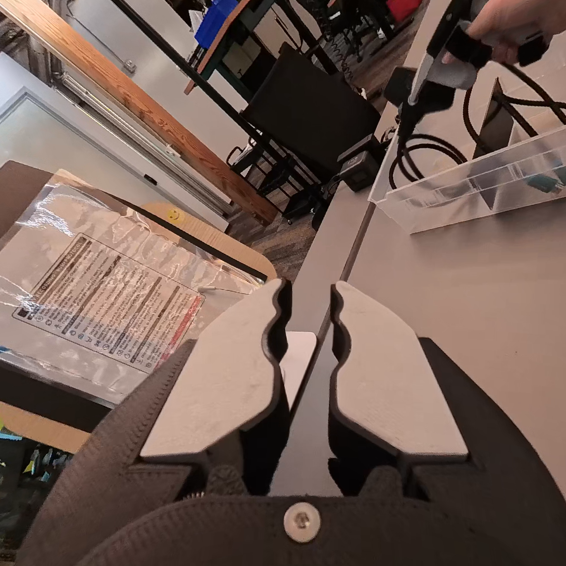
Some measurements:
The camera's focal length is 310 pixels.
At what distance from the camera does the bin at (464,207) appear?
a. 417 millimetres
b. 266 millimetres
Answer: a
Verify: the grey table at (504,336) has smaller depth from the camera than the spot at pixel (52,420).
a. No
b. Yes
Answer: b
Distance from camera to the spot at pixel (53,124) minus distance to the spot at pixel (354,420): what is it?
a. 2502 millimetres
b. 1732 millimetres
c. 3614 millimetres
d. 5220 millimetres
Answer: c
What's the distance between the switch at (397,84) and the grey table at (504,336)?
a. 76 millimetres
b. 365 millimetres
c. 166 millimetres
Answer: b
What's the depth of the switch at (397,84) in this frame?
a. 707 millimetres
b. 441 millimetres
Answer: b
does the spot at pixel (377,183) exceed 700 millimetres in distance from the camera
a. No
b. Yes
Answer: a
For this image, determine the depth of the spot at pixel (258,482).
a. 437 millimetres
b. 302 millimetres
Answer: a
